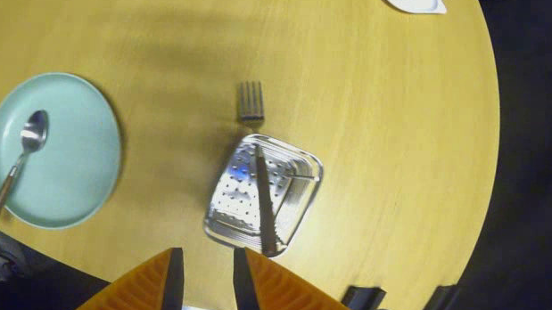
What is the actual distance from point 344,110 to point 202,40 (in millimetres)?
196

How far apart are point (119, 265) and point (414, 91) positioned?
452 millimetres

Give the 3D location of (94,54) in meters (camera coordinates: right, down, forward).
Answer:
(-0.224, -0.148, 0.298)

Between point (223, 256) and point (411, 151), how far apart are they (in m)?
0.270

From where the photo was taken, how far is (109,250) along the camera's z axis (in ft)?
0.940

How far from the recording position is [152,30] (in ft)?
1.027

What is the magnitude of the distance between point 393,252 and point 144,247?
1.007 feet

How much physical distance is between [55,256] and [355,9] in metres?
0.561

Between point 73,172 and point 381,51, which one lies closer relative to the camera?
point 73,172

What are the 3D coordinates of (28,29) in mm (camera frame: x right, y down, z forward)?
(-362, -221, 282)

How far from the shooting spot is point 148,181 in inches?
11.77

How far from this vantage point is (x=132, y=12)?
0.312 m

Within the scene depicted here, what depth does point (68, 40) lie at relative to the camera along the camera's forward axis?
0.961ft

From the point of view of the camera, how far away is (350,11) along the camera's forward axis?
0.358 metres

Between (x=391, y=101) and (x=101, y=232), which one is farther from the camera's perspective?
(x=391, y=101)

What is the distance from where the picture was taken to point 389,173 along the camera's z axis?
34.3cm

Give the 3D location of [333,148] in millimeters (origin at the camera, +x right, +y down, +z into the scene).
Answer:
(66, -8, 333)

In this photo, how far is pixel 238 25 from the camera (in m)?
0.330

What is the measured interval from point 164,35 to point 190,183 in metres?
0.213

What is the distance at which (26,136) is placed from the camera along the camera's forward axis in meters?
0.267
